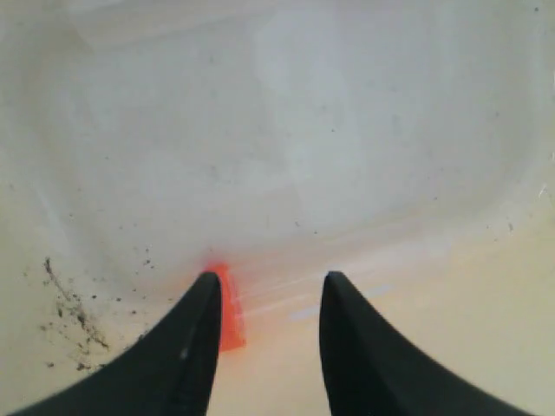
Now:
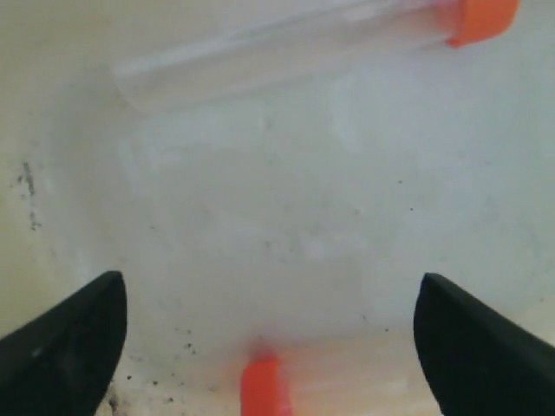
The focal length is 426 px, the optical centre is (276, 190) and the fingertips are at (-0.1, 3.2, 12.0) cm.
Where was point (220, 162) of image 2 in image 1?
[164, 96]
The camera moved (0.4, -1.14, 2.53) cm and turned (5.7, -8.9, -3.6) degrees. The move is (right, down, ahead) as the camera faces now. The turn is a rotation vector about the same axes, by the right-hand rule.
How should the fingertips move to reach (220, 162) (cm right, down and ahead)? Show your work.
Same point in image 1: (164, 96)
Lens distortion: small
Without the rotation = (164, 96) rotated by (-5.7, 8.9, 3.6) degrees = (238, 137)
Parallax in y = 137 - 162 = -25 px
Pixels from centre = 137 - 190 = -53 px
Depth = (focal length × move down - pixels from centre × move ahead) / parallax = (426 × (-1.14) - (-53) × 2.53) / (-25) = (-485.64 - (-134.09)) / (-25) = -351.55 / (-25) = 14.1 cm
Right of the camera = (x - centre x) × depth / focal length = (220 - 276) × 14.1 / 426 = -1.9 cm
Down from the camera = (y - centre y) × depth / focal length = (162 - 190) × 14.1 / 426 = -0.9 cm
From the fingertips = (right, down, depth) - fingertips = (-1.9, -0.9, 14.1) - (-0.1, 3.2, 12.0) = (-1.8, -4.1, 2.1) cm
Between the fingers? no
